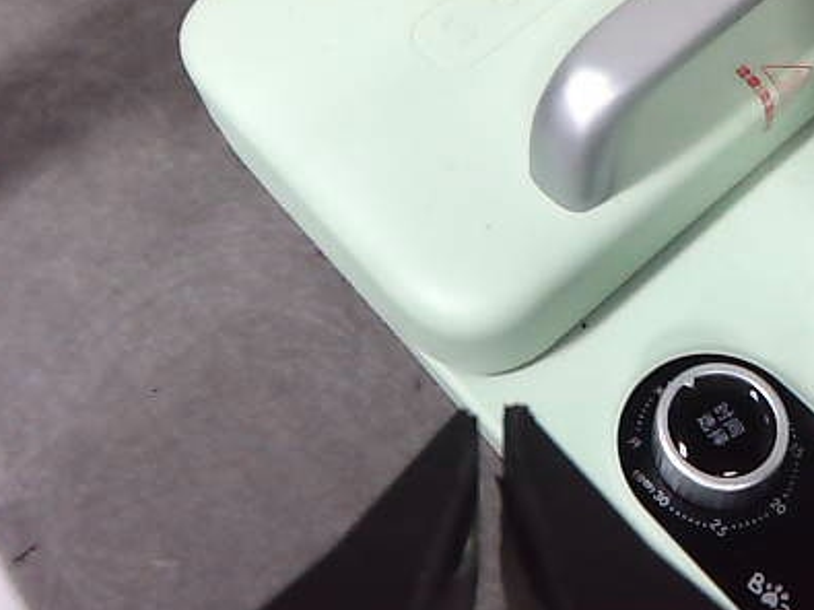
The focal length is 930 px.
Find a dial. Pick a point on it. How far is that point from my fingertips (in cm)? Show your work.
Where the fingertips would meet: at (493, 440), depth ≈ 12.3 cm
Dial: at (720, 421), depth ≈ 23.2 cm
Ahead = object depth − fingertip depth = 23.2 − 12.3 = 10.9 cm
Right of the fingertips ≈ 5.7 cm
Down from the fingertips ≈ 2.1 cm
Total distance = √(ahead² + right² + down²) = √(10.9² + 5.7² + 2.1²) = 12.5 cm
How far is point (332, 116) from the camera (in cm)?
27.7
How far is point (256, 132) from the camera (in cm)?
28.2
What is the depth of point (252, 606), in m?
0.30
